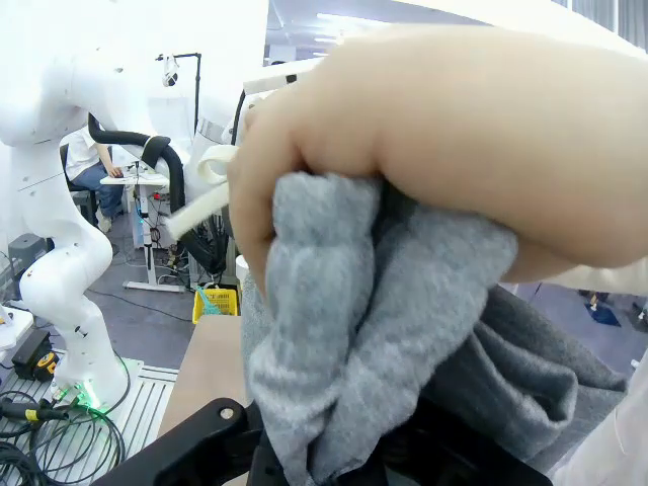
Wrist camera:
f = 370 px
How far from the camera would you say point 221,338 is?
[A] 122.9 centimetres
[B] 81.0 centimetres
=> [B]
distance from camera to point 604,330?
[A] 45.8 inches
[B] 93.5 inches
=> [B]
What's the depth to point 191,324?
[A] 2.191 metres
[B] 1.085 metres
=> [A]
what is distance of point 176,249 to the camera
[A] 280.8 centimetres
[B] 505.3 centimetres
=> [A]
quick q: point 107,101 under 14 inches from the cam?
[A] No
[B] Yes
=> [A]
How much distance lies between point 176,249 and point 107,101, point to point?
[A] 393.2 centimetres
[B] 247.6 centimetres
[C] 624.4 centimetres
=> [B]
